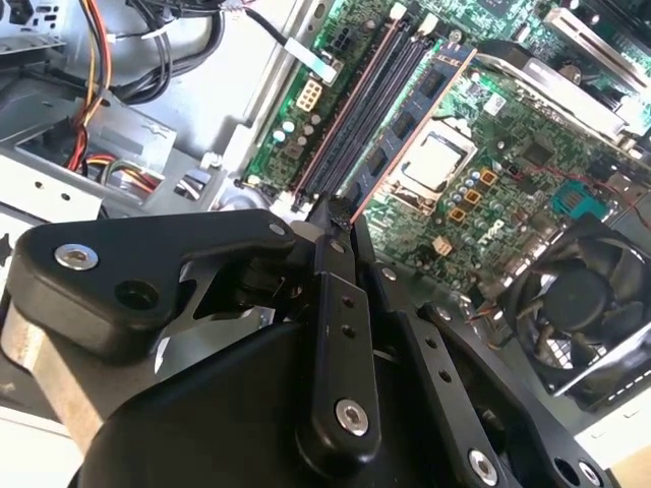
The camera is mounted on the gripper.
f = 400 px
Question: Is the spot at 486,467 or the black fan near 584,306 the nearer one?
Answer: the spot at 486,467

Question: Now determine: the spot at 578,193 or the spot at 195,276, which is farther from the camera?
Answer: the spot at 578,193

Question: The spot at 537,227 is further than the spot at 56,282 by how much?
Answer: 274 millimetres

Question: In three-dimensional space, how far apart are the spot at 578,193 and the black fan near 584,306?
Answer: 103 millimetres

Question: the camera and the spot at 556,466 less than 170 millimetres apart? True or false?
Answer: true

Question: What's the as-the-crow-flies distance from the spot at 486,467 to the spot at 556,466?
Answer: 26 millimetres

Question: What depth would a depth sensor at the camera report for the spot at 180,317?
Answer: 92 millimetres

